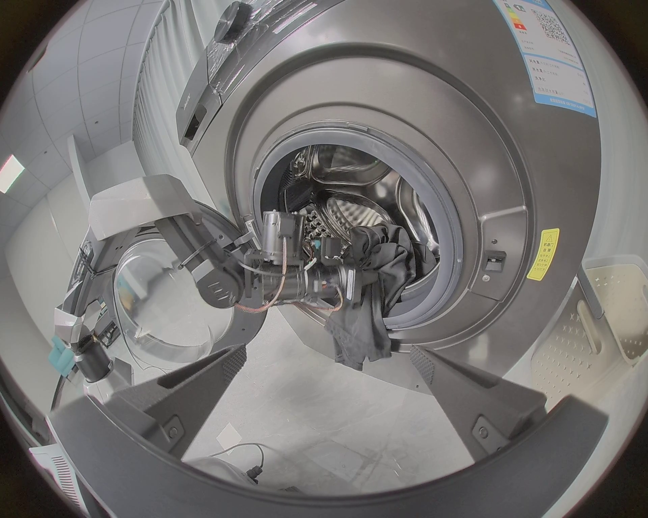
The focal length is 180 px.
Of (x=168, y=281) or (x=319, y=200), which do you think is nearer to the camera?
(x=168, y=281)

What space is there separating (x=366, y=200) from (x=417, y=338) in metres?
0.36

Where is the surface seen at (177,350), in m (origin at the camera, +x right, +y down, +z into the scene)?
(-0.400, 0.250, 0.354)

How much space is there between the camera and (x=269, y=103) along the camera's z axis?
0.15m

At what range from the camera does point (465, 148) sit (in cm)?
9.5

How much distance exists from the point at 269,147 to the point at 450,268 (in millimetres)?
249

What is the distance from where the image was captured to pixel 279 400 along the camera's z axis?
486 millimetres

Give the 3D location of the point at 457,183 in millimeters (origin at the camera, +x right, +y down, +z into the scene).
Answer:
(109, -61, 115)

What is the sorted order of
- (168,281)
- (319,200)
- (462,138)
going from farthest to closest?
(319,200), (168,281), (462,138)

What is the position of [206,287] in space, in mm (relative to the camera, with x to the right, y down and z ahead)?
(-143, 35, 187)

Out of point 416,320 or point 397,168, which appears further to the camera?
point 416,320

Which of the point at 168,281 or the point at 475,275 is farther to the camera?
the point at 168,281

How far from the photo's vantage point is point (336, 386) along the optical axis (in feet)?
1.58

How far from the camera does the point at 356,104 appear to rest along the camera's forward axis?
11.9 cm

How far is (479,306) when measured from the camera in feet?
0.52

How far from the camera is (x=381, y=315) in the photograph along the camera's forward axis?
0.946 ft

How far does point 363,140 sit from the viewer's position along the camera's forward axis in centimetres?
13.3

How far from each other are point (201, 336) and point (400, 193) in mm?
623

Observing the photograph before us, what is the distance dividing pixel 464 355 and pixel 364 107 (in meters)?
0.35

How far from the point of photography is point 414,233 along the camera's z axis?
1.416 feet

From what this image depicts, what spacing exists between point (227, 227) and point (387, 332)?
355 millimetres

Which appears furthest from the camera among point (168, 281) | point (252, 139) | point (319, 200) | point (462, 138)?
point (319, 200)

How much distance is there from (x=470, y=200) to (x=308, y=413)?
2.083 ft
